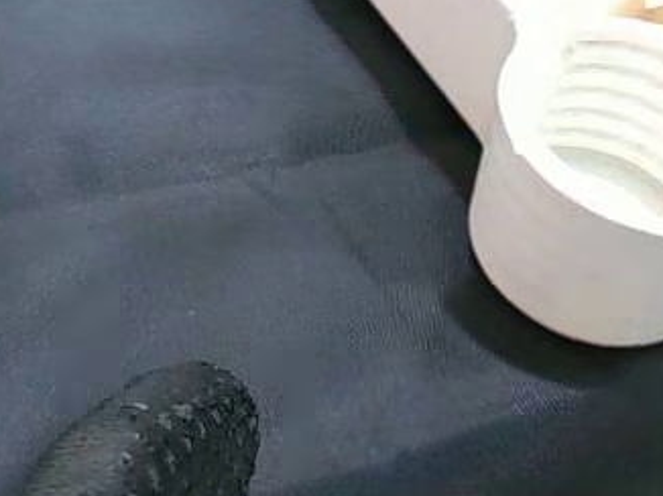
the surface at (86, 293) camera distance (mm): 174
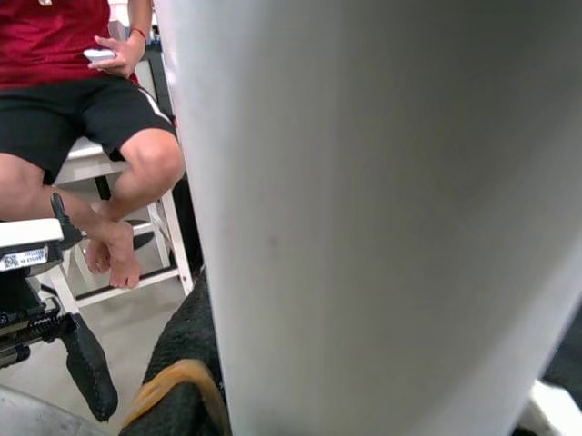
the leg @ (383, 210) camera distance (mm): 45
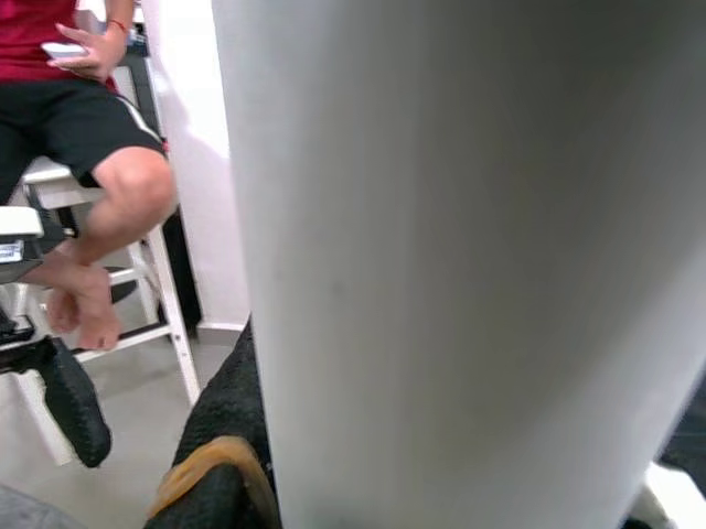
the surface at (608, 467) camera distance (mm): 46
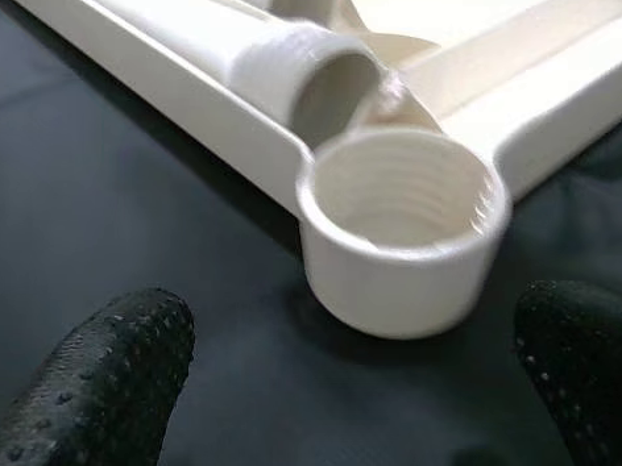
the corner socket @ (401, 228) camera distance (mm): 191
